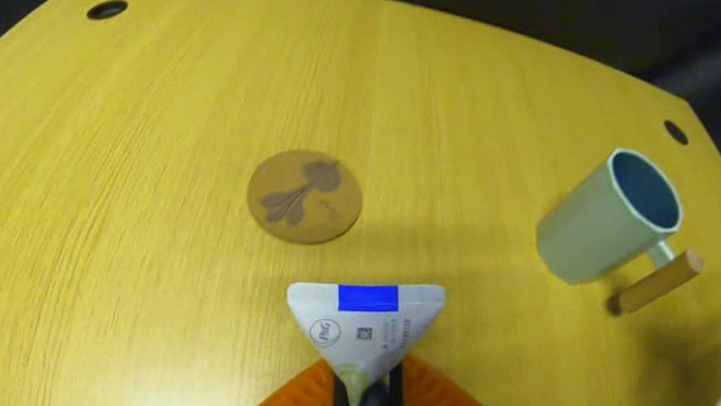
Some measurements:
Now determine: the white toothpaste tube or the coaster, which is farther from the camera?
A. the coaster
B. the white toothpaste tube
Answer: A
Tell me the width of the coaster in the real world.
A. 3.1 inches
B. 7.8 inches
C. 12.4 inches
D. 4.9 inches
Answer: A
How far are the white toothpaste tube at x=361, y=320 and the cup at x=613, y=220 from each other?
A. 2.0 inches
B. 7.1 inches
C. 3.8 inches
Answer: B
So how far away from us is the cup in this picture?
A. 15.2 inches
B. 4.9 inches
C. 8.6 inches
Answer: C
